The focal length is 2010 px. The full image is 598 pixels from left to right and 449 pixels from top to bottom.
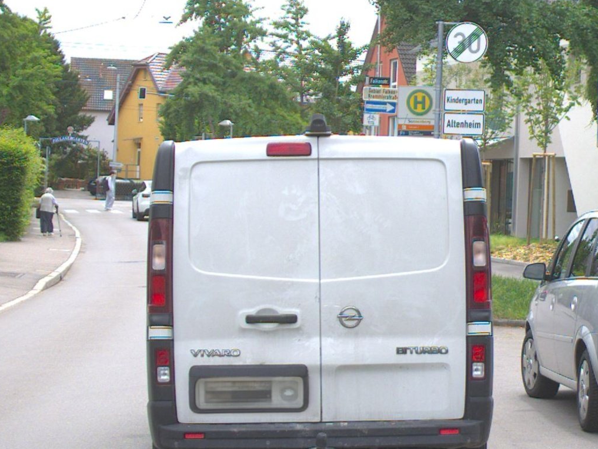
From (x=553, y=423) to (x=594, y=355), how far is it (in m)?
0.84

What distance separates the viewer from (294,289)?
398 inches

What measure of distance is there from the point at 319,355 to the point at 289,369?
0.17 meters

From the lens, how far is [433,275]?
1015 centimetres

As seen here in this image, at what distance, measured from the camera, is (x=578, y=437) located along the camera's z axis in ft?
45.8

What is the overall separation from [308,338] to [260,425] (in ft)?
1.62

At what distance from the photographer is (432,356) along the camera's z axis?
10104 millimetres

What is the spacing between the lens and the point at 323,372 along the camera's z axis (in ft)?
33.1

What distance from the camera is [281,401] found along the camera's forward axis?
10.1 m

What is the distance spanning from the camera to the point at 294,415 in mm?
10102

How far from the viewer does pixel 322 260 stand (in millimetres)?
10113

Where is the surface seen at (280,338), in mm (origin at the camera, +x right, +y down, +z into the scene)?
(-93, 567, 10139)

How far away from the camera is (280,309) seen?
398 inches

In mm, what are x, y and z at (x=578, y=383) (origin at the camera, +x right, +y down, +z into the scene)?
(2111, 1192, 15107)

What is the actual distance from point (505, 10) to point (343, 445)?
64.8ft

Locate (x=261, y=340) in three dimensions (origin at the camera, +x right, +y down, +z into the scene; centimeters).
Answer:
(-19, 58, 1010)
